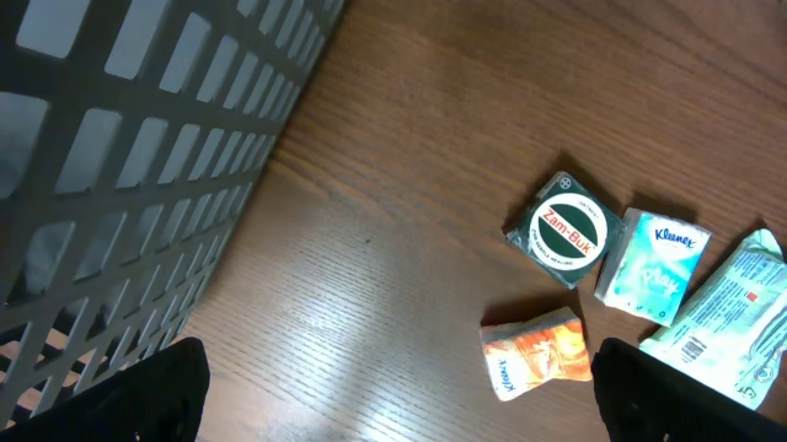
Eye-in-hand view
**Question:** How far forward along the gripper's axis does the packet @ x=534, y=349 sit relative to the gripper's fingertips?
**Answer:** 5.8 inches

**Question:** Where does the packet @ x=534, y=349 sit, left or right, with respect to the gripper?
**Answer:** right

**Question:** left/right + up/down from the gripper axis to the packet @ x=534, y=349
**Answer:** right 4.0 inches, down 5.4 inches

